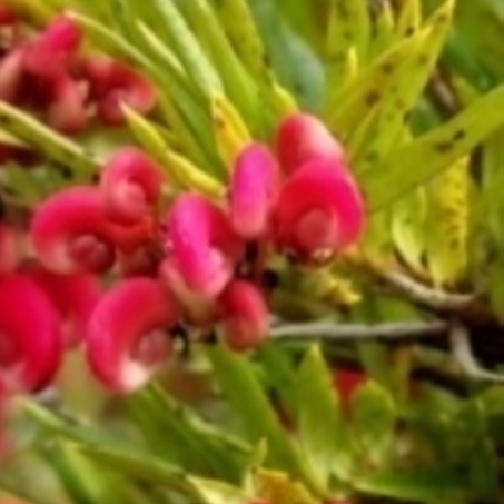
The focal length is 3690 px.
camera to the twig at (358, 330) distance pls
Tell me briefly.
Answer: The twig at (358, 330) is at a depth of 366 millimeters.
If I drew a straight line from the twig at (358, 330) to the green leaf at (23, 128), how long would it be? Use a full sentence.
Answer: The real-world distance between the twig at (358, 330) and the green leaf at (23, 128) is approximately 39 millimeters.
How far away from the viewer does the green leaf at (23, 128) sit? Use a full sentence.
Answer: From the lens, the green leaf at (23, 128) is about 360 millimeters away.
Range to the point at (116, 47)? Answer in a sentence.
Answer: The distance from the camera to the point at (116, 47) comes out to 361 millimeters.
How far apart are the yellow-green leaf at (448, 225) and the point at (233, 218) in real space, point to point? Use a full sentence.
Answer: As the crow flies, the yellow-green leaf at (448, 225) to the point at (233, 218) is 28 millimeters.
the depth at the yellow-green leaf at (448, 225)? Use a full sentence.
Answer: The yellow-green leaf at (448, 225) lies at roughly 360 millimeters from the camera.
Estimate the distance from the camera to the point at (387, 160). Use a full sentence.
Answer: The point at (387, 160) appears at a camera distance of 348 millimeters.
